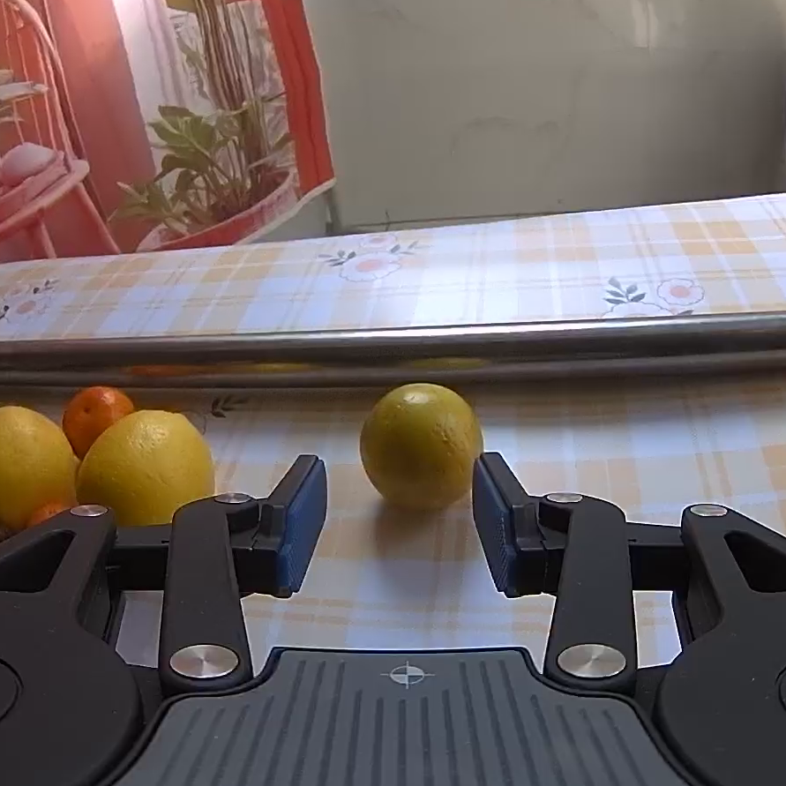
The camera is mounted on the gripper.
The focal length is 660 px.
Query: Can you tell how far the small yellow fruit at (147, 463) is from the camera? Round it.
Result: 23cm from the camera.
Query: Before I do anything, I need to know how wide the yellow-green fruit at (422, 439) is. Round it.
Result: roughly 5cm
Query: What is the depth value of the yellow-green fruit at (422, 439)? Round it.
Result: The yellow-green fruit at (422, 439) sits about 23cm away.
